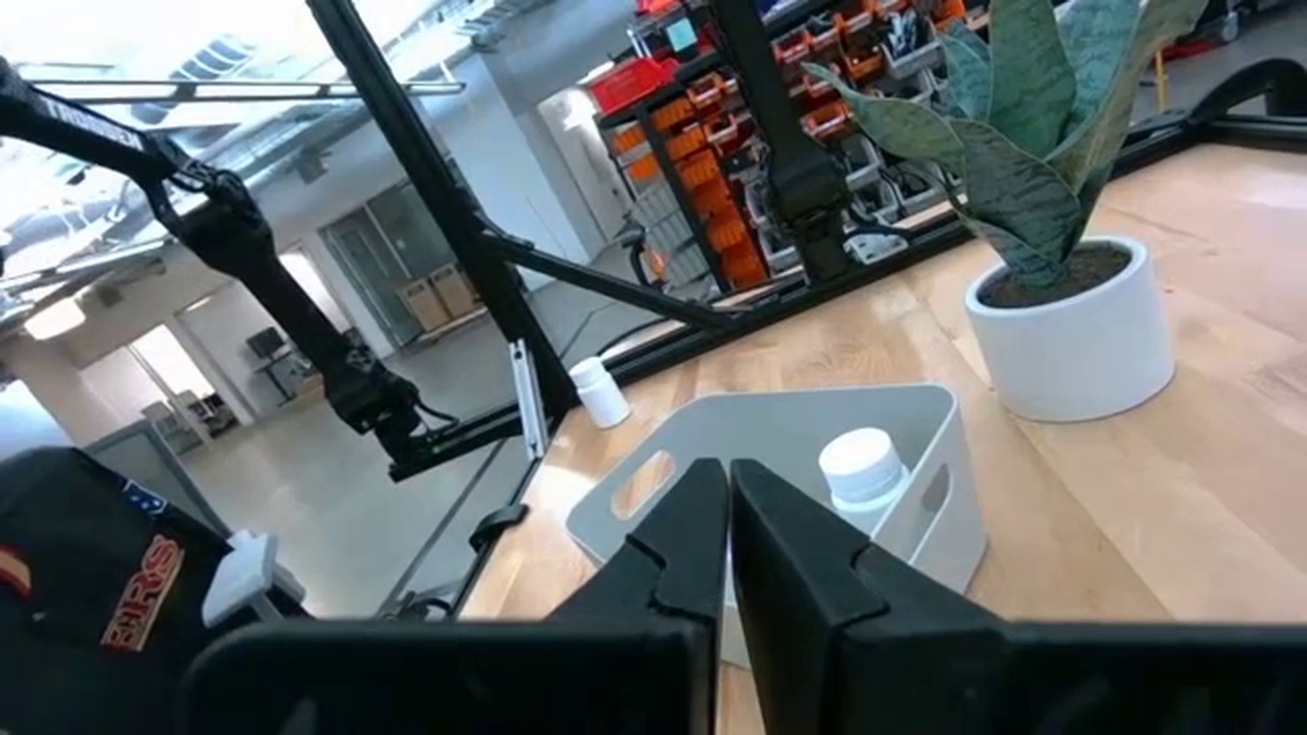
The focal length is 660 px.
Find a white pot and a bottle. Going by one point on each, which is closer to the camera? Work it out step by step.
White pot: at (1077, 354), depth ≈ 35.9 cm
Bottle: at (605, 405), depth ≈ 73.7 cm
Depths: 35.9 < 73.7
Closer to the camera: white pot
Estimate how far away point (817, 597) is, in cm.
6.2
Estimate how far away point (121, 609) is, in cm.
113.5
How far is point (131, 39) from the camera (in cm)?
345.8
